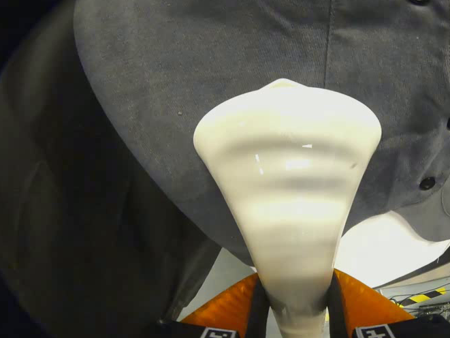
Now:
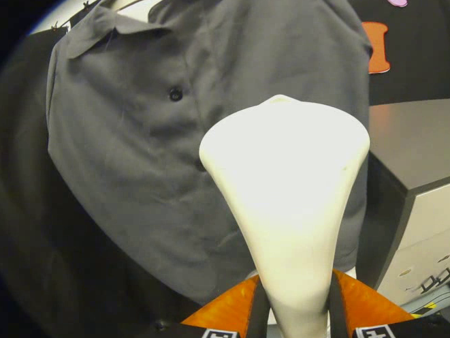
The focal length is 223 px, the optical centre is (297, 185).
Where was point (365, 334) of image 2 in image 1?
on the gripper
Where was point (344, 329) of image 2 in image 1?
on the gripper
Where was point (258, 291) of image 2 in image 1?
on the gripper
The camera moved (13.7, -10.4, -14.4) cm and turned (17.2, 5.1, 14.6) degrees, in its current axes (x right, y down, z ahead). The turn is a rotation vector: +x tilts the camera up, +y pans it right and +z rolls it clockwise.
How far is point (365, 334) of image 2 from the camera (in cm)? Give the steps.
Match in image 1: it moves with the camera, so can't triangulate
Depth ≈ 6.3 cm
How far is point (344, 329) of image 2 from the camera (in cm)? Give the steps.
Match in image 1: it moves with the camera, so can't triangulate
Depth ≈ 7.2 cm
